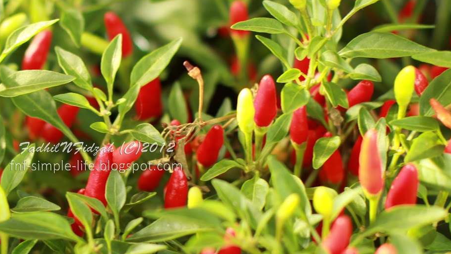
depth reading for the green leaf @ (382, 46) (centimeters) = 39.2
